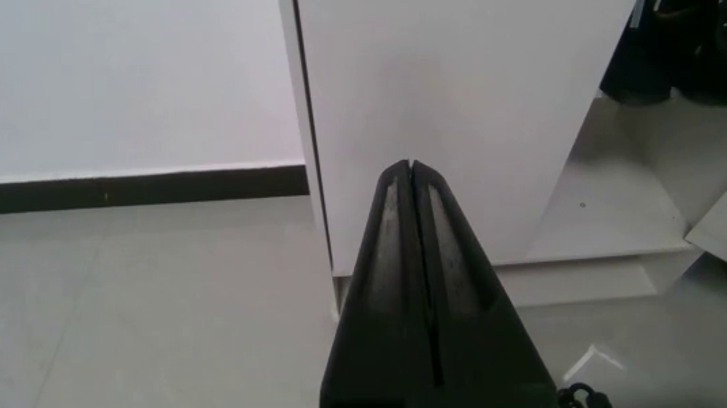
| the floor at (x=120, y=312) vs pixel (x=497, y=65) farther | The floor at (x=120, y=312) |
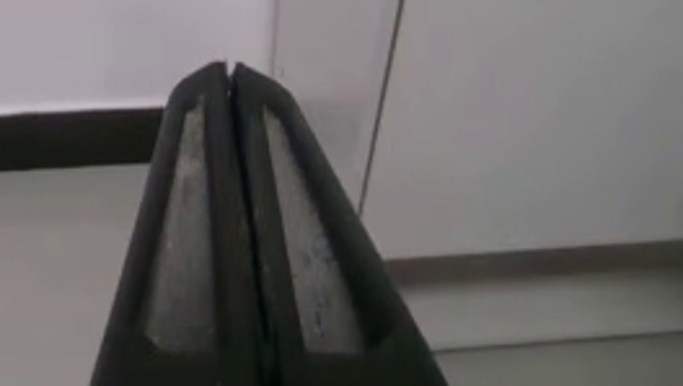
| pixel (x=645, y=159) vs pixel (x=596, y=19) farther | Pixel (x=645, y=159) |
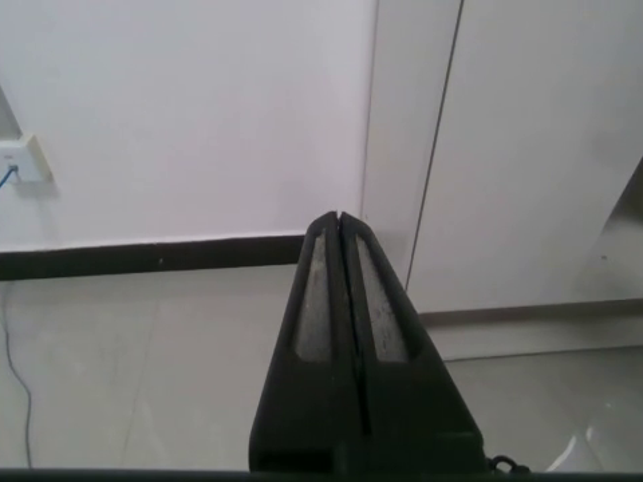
| pixel (x=342, y=106) vs pixel (x=391, y=205) farther | Pixel (x=342, y=106) |
